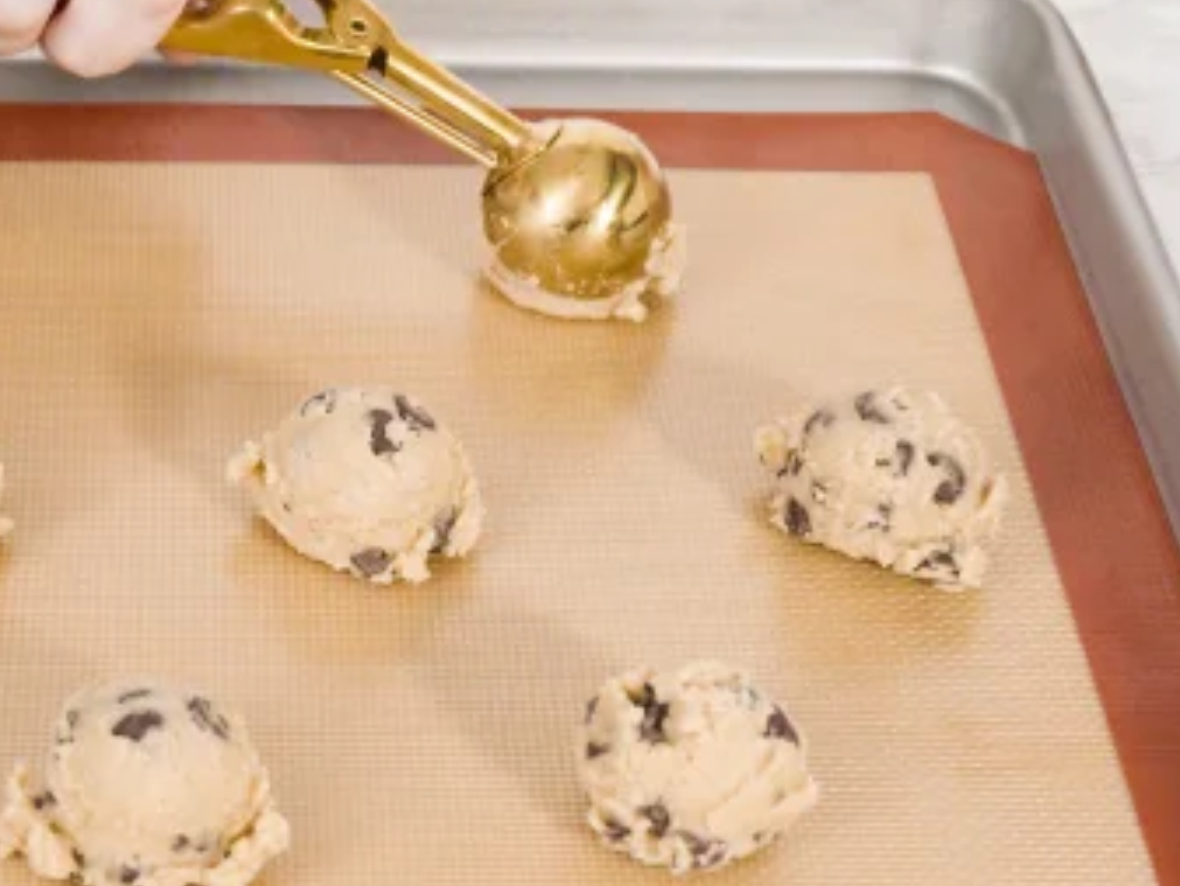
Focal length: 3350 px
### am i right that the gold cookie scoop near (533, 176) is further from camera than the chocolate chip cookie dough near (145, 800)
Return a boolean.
True

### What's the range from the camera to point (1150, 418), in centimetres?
71.2cm or so.

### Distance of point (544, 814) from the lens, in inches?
Point (544, 814) sits about 25.3in away.

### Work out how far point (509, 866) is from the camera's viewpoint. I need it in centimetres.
About 63.4cm.

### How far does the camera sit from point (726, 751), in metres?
Roughly 0.624m.

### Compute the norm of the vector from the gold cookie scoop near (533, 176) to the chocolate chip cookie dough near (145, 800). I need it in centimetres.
Straight line: 18.4cm.

